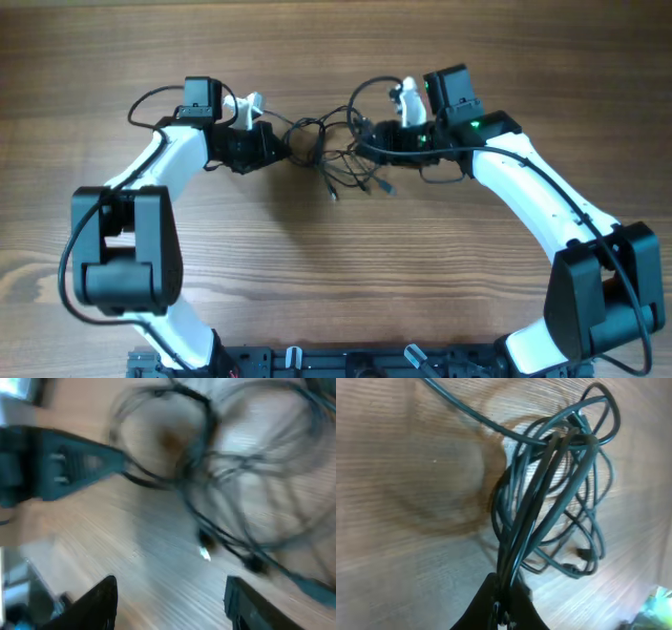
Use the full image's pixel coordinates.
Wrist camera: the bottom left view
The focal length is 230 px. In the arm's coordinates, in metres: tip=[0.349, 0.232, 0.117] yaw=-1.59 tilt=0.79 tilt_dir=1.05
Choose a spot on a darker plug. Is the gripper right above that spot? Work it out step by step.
Darker plug: pixel (324, 596)
Spot straight below the gripper: (275, 536)
Offset right in the picture ≈ 0.037 m
Offset up in the picture ≈ -0.039 m
Picture right, in the arm's axes = (cos(yaw), sin(yaw)) = (cos(-1.59), sin(-1.59)) = (-0.019, -1.000)
Picture up, in the arm's axes = (-sin(yaw), cos(yaw)) = (1.000, -0.019)
Move = offset right * picture right + offset up * picture up = 0.037 * (-0.019, -1.000) + (-0.039) * (1.000, -0.019) = (-0.040, -0.036) m
Target = tip + move = (0.349, 0.232) + (-0.040, -0.036) = (0.309, 0.196) m
Length of the move = sqrt((-0.040)^2 + (-0.036)^2) = 0.054 m
Lined up (within 0.02 m)? 0.054 >= 0.02, so no
